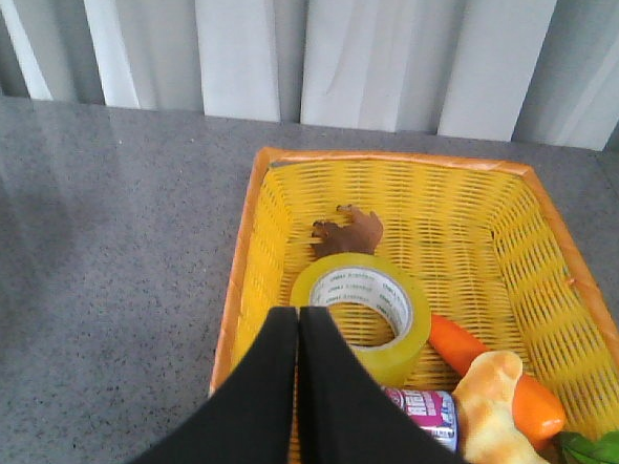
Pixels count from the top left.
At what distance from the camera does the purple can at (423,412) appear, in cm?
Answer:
~36.1 centimetres.
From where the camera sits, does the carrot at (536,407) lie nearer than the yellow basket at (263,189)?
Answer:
Yes.
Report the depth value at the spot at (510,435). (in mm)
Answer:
~352 millimetres.
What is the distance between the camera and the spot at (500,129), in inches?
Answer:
~25.0 inches.
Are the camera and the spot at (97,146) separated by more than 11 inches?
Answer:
Yes.
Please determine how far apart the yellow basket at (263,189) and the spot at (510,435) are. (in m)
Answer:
~0.284 metres.
